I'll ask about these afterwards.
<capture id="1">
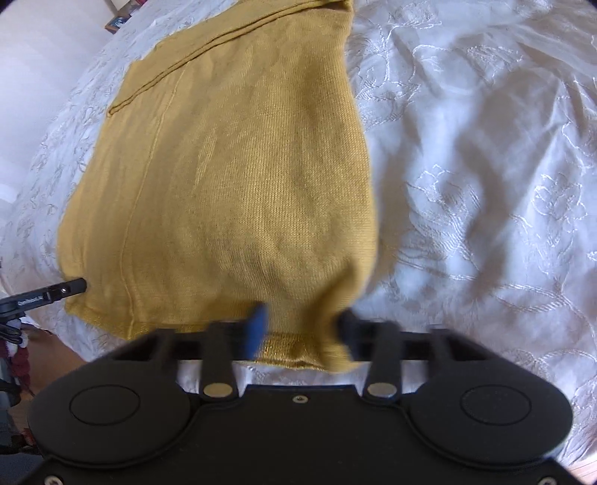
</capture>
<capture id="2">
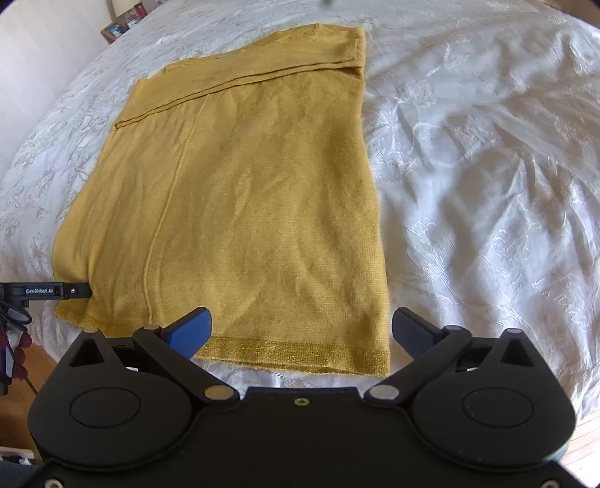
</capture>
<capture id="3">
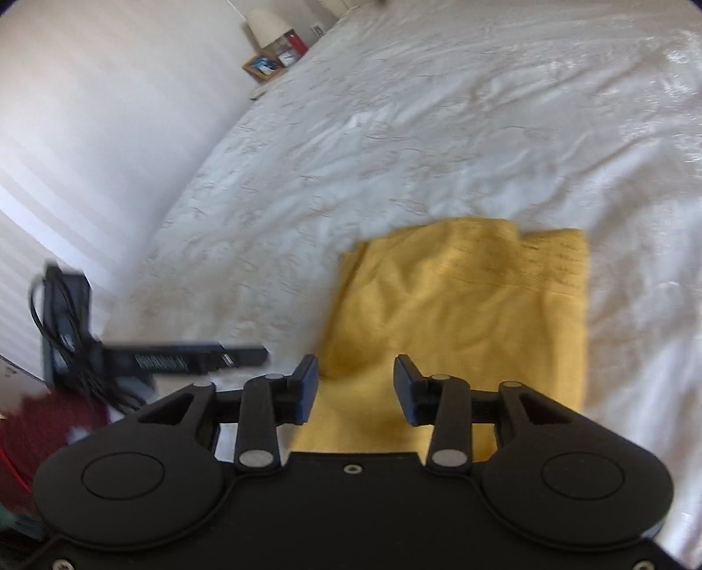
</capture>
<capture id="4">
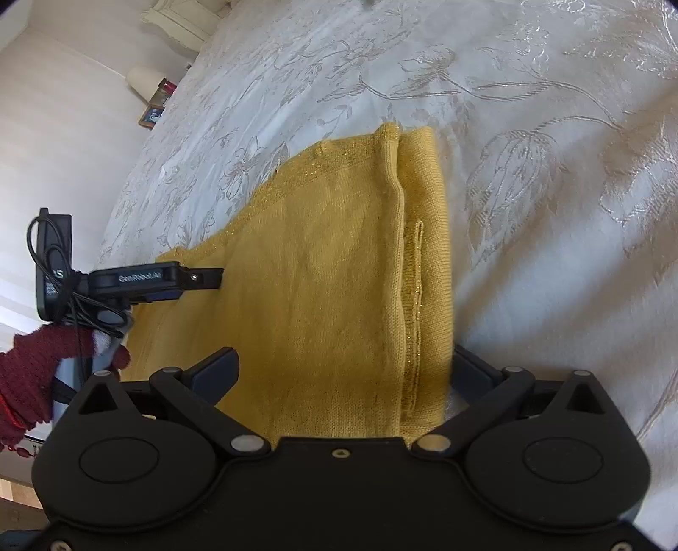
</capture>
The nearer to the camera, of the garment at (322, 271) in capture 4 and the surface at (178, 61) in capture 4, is the garment at (322, 271) in capture 4.
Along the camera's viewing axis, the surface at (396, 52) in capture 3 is sixty-one centimetres out.
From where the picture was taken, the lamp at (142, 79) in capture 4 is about one hundred twenty-five centimetres away.
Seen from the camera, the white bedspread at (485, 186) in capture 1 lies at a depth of eleven centimetres.
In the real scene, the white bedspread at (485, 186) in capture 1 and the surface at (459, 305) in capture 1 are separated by six centimetres, point to point.
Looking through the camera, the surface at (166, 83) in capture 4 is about one hundred twenty-four centimetres away.
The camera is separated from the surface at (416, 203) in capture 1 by twelve centimetres.
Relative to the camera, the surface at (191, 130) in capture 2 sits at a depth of twenty-eight centimetres.
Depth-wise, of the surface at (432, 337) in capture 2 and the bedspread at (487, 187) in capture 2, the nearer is the surface at (432, 337) in capture 2.
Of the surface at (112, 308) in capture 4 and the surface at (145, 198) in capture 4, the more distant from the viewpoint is the surface at (145, 198) in capture 4.
